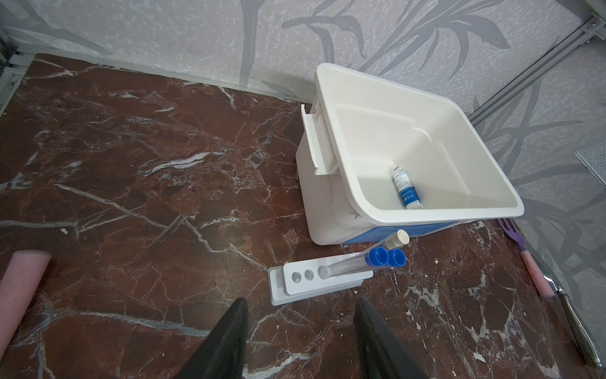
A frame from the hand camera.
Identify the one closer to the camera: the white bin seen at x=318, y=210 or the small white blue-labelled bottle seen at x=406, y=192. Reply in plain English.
The white bin is nearer the lens.
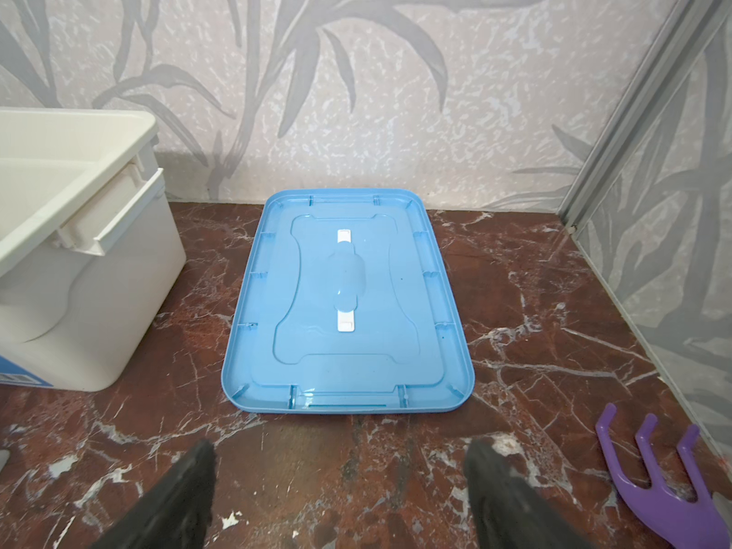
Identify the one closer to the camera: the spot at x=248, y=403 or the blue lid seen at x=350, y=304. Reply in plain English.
The spot at x=248, y=403 is nearer the lens.
